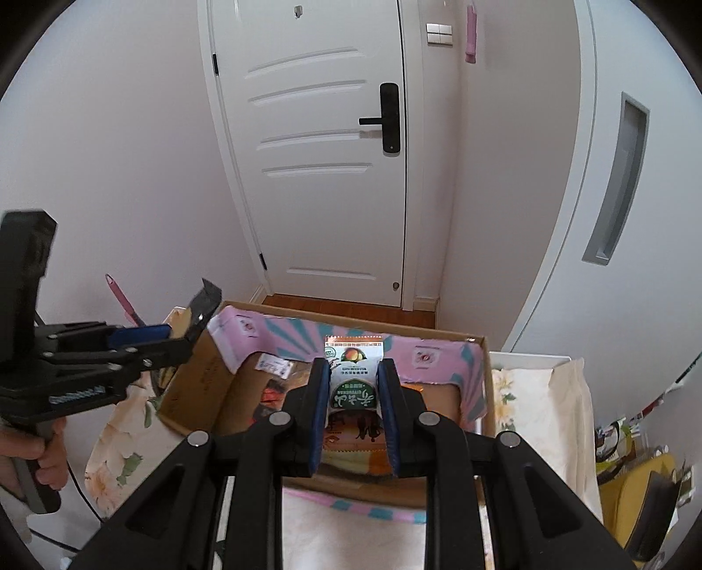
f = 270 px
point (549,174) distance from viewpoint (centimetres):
20.4
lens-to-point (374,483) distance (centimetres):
22.5
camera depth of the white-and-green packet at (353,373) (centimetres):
11.5
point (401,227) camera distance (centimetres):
111.0
